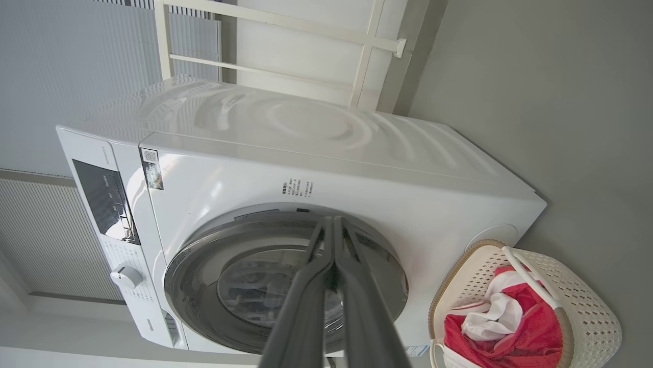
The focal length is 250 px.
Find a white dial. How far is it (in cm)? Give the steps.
Location: (125, 276)
Edge pixels: (116, 267), (136, 287)
Size in pixels = √((136 - 116)² + (287 - 267)²) = 28 px
Actual size ≈ 5.9 cm
Distance from the camera = focal length · actual size / size in pixels = 250 · 5.9 / 28 = 52.7 cm
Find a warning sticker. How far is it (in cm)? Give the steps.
Location: (298, 187)
Edge pixels: (282, 185), (313, 189)
Size in pixels = √((313 - 282)² + (189 - 185)²) = 31 px
Actual size ≈ 5.0 cm
Distance from the camera = focal length · actual size / size in pixels = 250 · 5.0 / 31 = 40.3 cm
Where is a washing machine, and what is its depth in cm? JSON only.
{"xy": [216, 165], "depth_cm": 38.4}
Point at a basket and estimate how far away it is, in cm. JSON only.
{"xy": [590, 326], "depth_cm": 29.5}
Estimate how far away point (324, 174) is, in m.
0.399
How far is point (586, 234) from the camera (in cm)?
38.5
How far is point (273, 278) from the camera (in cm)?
53.8
